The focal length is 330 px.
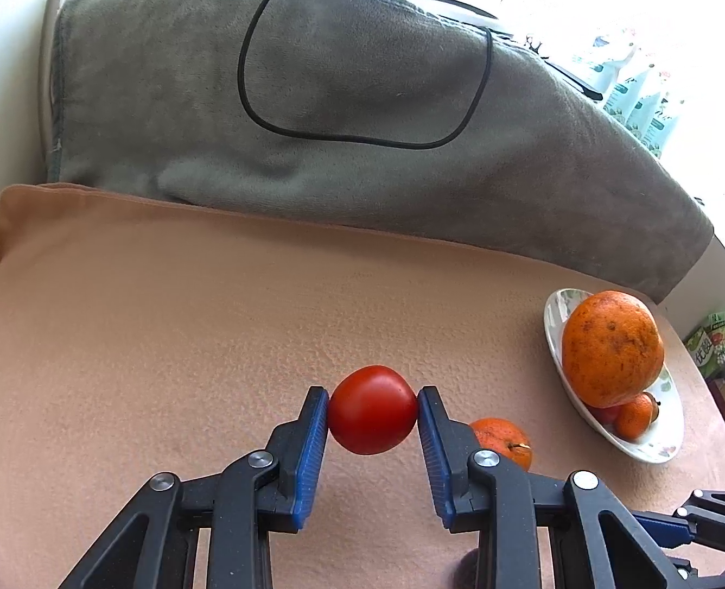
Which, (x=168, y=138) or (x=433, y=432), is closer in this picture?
(x=433, y=432)

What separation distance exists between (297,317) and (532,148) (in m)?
0.209

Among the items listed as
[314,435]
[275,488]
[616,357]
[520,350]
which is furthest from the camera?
[520,350]

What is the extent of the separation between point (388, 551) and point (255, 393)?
0.316 ft

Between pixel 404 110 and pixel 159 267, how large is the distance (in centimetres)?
19.1

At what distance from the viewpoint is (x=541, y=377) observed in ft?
0.698

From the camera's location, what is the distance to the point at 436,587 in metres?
0.099

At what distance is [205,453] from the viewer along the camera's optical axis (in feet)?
0.401

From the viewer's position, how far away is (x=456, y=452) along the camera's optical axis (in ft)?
0.257

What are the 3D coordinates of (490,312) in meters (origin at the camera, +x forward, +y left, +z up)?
(0.247, -0.100, -0.014)

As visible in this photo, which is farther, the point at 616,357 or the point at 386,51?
the point at 386,51

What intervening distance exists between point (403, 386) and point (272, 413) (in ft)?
0.234

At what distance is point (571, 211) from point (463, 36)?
7.35 inches

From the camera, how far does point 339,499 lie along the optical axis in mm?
125

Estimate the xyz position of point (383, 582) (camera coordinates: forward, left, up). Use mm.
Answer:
(99, -7, -118)

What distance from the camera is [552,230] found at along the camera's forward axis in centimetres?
27.9

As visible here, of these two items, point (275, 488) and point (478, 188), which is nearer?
point (275, 488)

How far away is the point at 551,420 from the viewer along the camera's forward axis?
0.185 metres

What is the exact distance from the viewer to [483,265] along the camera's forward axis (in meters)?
0.280

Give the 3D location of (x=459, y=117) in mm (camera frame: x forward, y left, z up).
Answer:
(205, -67, 126)

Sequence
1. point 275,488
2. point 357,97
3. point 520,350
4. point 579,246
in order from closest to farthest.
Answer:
point 275,488
point 357,97
point 520,350
point 579,246

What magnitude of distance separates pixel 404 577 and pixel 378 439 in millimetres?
70

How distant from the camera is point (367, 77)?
18.0 cm
